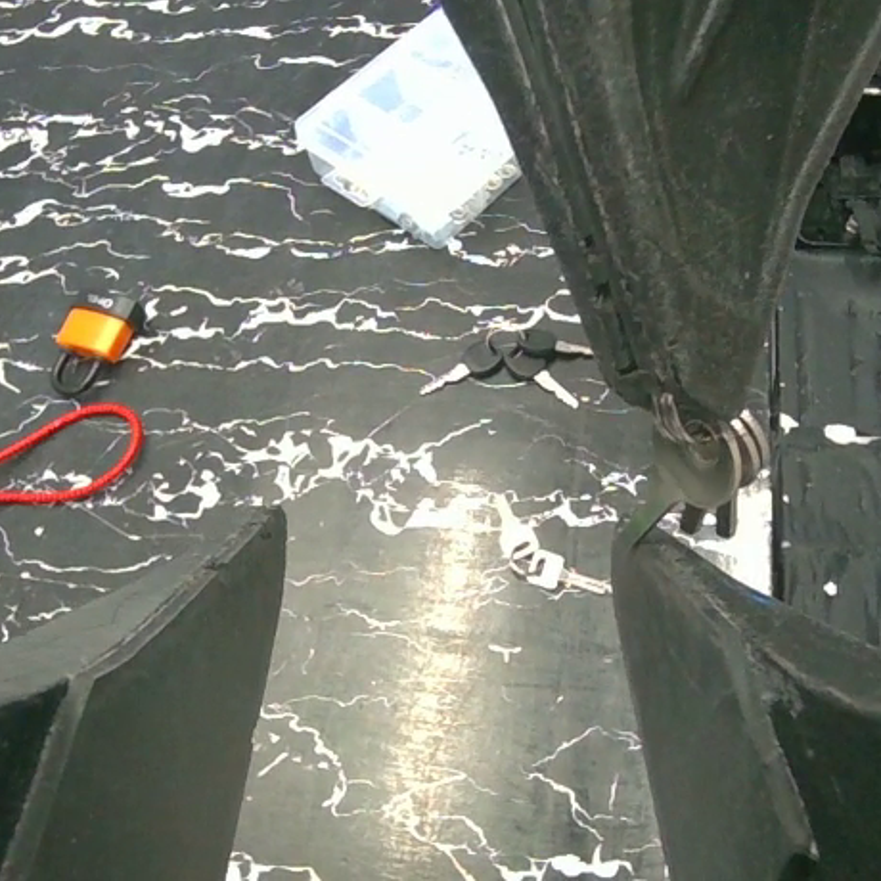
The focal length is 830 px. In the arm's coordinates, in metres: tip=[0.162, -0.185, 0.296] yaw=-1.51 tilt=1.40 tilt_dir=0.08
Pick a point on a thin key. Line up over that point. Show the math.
Thin key: at (479, 362)
Where the gripper would land: (504, 760)
Offset right in the image ≈ -0.009 m
Offset up in the image ≈ 0.225 m
Image right, in the arm's axes = (cos(yaw), sin(yaw)) = (cos(-1.51), sin(-1.51)) = (0.061, -0.998)
Image up, in the arm's axes = (-sin(yaw), cos(yaw)) = (0.998, 0.061)
Move = offset right · image right + offset up · image up = -0.009 · (0.061, -0.998) + 0.225 · (0.998, 0.061) = (0.224, 0.023) m
Goal = tip + move = (0.162, -0.185) + (0.224, 0.023) = (0.386, -0.162) m
Distance to move = √(0.224² + 0.023²) = 0.225 m
Lined up before the move (within 0.02 m)? 0.225 ≥ 0.02, so no
